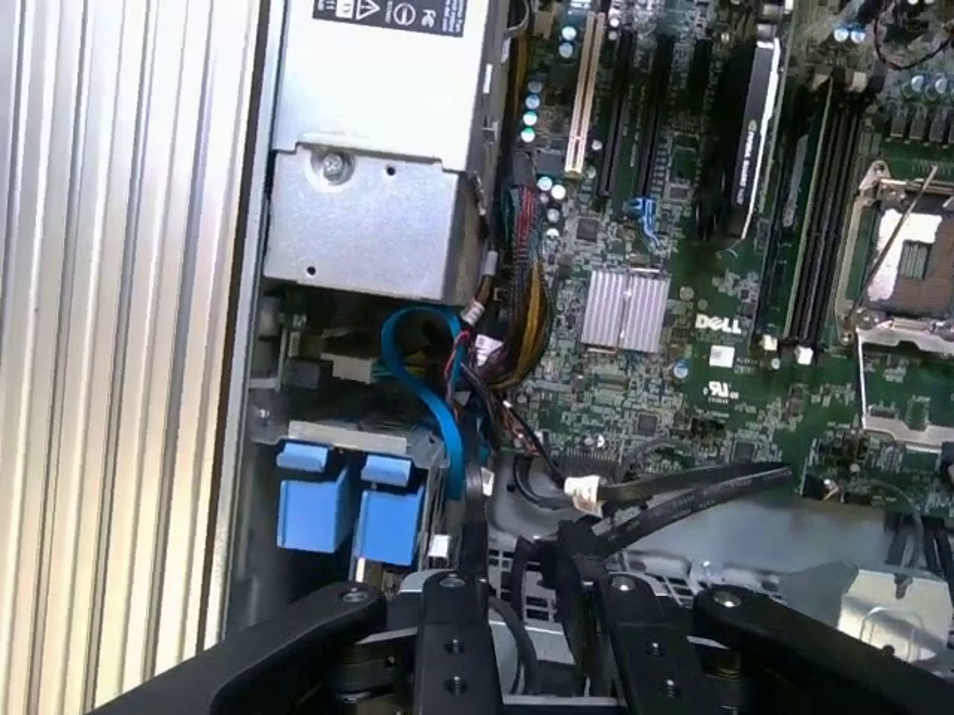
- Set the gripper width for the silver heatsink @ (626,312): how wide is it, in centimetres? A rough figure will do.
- 4 centimetres wide.
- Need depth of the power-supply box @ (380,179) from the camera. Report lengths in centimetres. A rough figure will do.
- Roughly 20 centimetres.
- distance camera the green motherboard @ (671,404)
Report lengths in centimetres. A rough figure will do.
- Estimated at 34 centimetres.
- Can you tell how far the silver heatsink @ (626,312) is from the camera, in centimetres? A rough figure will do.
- Roughly 33 centimetres from the viewpoint.
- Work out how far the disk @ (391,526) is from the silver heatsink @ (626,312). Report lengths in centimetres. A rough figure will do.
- About 18 centimetres, straight-line.
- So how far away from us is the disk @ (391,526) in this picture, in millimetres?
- Looks like 215 millimetres.
